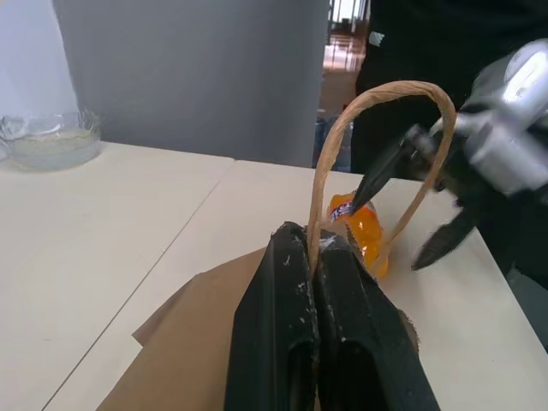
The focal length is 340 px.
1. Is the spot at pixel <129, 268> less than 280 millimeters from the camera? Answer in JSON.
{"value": false}
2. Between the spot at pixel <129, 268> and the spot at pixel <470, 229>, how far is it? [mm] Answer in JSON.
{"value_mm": 338}
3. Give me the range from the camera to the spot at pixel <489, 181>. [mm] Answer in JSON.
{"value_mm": 228}
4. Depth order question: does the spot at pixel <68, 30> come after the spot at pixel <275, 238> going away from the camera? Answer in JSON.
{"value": true}
